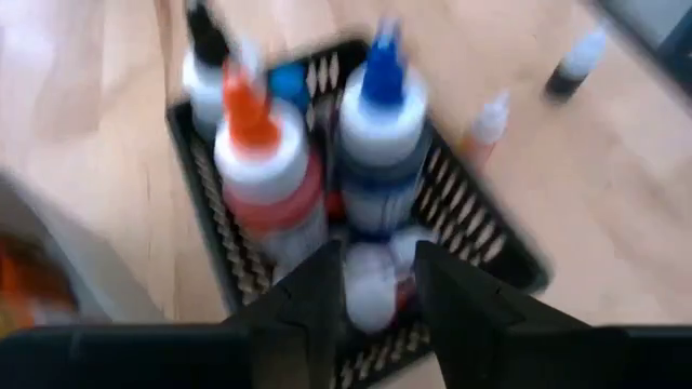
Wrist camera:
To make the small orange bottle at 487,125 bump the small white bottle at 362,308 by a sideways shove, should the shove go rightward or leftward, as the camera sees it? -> Leftward
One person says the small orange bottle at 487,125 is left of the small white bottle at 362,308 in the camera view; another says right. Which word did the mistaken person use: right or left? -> Left
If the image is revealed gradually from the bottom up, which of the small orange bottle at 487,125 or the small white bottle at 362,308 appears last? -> The small orange bottle
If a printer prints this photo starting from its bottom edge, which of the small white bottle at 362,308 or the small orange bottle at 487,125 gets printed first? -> The small white bottle
